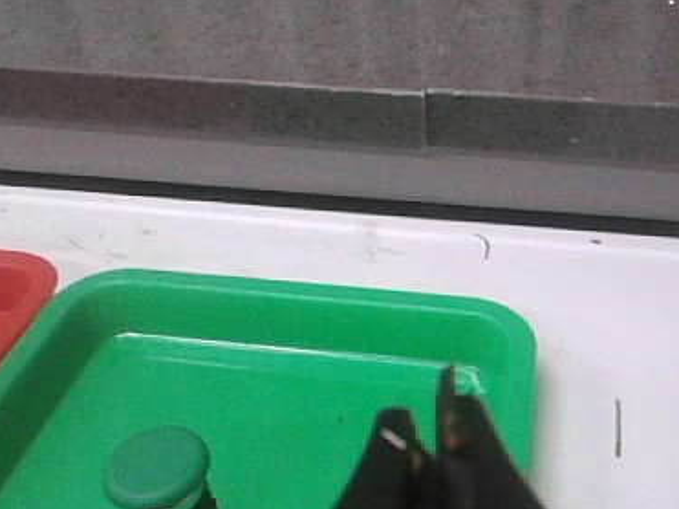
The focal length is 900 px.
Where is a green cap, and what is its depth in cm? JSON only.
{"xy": [154, 476], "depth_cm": 32.4}
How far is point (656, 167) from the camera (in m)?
0.551
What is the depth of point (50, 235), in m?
0.594
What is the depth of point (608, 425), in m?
0.445
